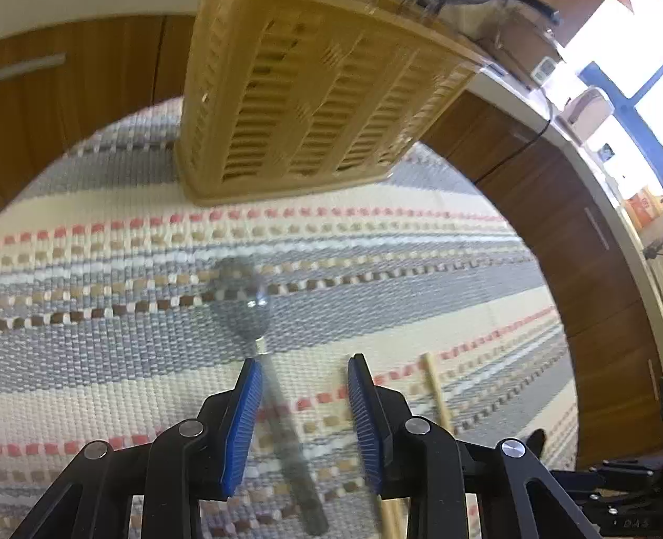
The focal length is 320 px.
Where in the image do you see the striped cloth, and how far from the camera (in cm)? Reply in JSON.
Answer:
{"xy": [97, 359], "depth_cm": 13.0}

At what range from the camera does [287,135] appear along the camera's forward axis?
176 millimetres

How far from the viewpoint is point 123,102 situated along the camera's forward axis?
27.4cm

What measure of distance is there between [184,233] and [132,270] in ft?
0.132

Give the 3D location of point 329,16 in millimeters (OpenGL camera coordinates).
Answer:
(2, 110, -109)

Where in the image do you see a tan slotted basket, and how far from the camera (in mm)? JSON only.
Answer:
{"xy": [307, 80], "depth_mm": 142}

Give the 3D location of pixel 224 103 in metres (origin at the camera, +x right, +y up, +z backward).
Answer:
(-0.051, 0.082, -0.137)

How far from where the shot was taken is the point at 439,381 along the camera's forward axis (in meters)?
0.215

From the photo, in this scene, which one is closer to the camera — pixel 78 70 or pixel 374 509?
pixel 374 509

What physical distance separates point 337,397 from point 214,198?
147 mm

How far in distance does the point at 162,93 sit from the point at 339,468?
1.289ft

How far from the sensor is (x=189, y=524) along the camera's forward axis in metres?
0.043

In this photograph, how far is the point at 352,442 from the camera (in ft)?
0.556

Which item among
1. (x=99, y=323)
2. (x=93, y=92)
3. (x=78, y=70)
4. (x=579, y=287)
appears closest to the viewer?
(x=99, y=323)

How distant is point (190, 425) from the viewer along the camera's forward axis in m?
0.072

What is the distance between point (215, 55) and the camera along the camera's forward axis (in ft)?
0.384

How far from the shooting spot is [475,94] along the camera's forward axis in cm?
49.0

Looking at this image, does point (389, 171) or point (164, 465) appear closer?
point (164, 465)

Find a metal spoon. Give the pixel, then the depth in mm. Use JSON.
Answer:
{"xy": [244, 301], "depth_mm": 182}

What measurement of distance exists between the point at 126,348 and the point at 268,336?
0.080m
